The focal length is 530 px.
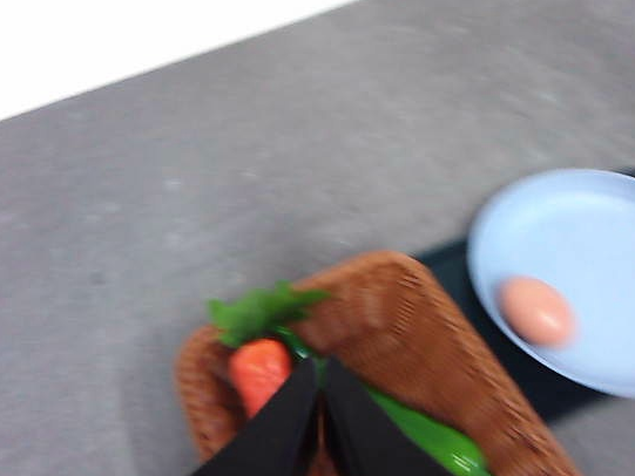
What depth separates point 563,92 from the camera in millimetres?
600

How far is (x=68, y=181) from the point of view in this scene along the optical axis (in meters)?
0.594

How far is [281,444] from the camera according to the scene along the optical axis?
85mm

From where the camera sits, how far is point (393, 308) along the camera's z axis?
0.428m

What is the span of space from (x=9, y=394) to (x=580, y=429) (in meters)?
0.450

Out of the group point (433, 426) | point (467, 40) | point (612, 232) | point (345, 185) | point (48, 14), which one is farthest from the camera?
point (467, 40)

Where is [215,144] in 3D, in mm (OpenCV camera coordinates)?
(-115, -106, 606)

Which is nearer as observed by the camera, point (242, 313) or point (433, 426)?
point (433, 426)

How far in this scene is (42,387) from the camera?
448 mm

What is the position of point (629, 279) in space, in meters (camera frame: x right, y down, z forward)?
(0.265, 0.035, 0.451)

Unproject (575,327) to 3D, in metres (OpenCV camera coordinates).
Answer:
(0.209, 0.073, 0.429)

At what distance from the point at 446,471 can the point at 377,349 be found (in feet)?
1.177

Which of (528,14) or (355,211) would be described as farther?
(528,14)

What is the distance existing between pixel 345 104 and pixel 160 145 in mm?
218

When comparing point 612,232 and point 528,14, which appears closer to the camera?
point 612,232

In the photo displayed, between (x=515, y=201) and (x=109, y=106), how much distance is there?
48.9 cm

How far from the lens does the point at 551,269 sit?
0.463 m

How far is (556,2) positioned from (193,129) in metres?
0.501

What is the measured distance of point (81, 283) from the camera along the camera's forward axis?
1.668 feet

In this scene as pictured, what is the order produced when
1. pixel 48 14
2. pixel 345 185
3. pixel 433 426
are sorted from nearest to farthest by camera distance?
pixel 433 426 < pixel 345 185 < pixel 48 14

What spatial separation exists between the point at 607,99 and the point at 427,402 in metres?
0.410

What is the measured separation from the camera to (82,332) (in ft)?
1.563

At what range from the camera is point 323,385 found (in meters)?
0.109
